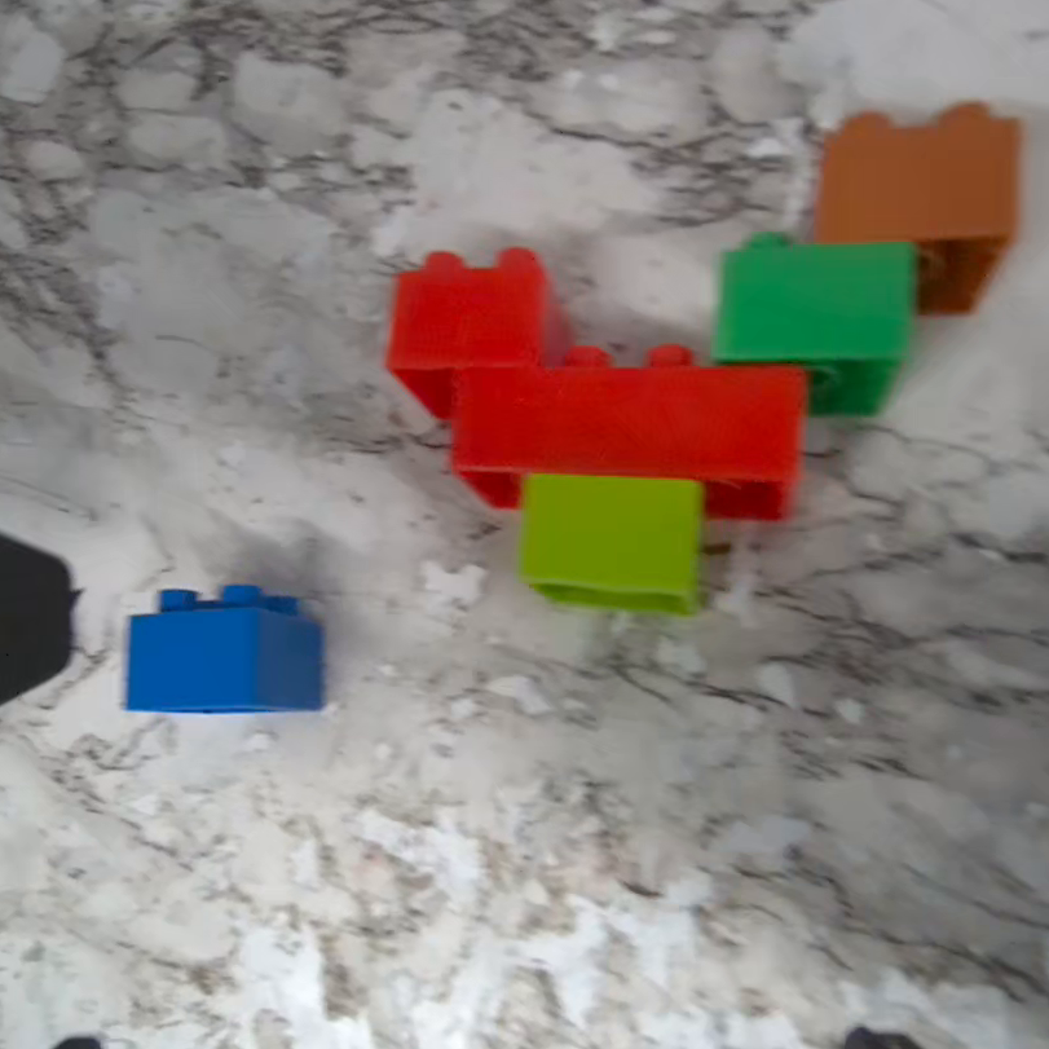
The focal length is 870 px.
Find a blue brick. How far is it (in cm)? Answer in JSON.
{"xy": [265, 649], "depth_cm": 17.9}
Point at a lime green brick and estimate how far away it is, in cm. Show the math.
Position in the image: (611, 536)
Endpoints: (520, 539), (699, 547)
Span in pixels = √((699 - 520)² + (547 - 539)²) = 179 px
Actual span ≈ 3.2 cm
Distance from the camera = focal length × actual span / span in pixels = 870 × 3.2 / 179 = 15.6 cm
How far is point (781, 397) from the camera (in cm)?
15.0
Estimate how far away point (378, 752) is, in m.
0.198
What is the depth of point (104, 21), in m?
0.252
